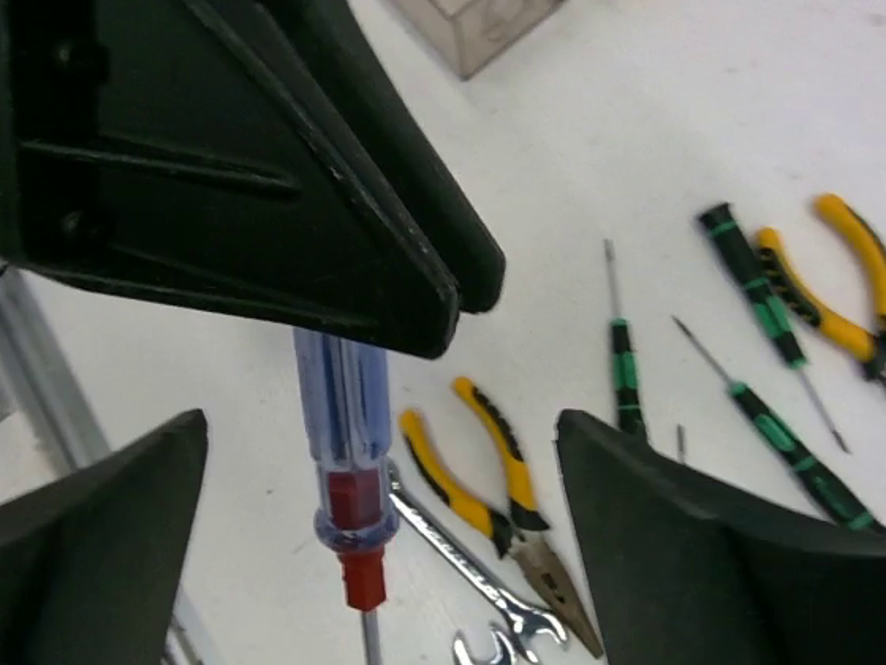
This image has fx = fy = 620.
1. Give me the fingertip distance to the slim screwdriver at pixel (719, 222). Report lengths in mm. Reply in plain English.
The Euclidean distance from the gripper fingertips to the slim screwdriver at pixel (719, 222) is 278 mm.
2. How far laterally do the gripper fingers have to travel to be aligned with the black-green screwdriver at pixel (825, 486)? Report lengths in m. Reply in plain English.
For the fingers to line up with the black-green screwdriver at pixel (825, 486), the hand should shift 0.222 m right.
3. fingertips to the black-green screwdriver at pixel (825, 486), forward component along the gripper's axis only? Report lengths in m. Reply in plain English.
Depth-wise, along the approach, the black-green screwdriver at pixel (825, 486) lies in front of the fingers by 0.063 m.
